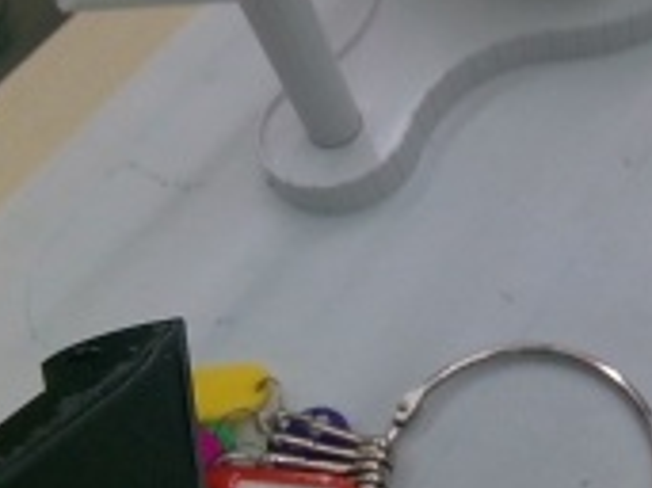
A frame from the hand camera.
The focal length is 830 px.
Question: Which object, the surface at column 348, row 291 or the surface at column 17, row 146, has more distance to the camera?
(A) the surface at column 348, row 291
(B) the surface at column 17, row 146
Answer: B

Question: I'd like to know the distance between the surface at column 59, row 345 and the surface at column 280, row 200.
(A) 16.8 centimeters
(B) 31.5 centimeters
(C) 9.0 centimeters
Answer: C

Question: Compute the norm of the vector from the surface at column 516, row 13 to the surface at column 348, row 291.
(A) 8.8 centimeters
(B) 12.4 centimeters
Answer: B

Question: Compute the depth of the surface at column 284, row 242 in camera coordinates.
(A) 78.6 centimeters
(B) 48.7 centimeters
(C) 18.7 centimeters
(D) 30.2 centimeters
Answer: D

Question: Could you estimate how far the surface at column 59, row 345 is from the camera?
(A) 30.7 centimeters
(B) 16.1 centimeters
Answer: A

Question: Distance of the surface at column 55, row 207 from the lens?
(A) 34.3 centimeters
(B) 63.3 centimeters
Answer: A

